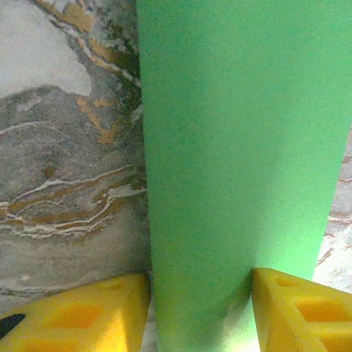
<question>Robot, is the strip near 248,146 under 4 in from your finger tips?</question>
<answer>yes</answer>
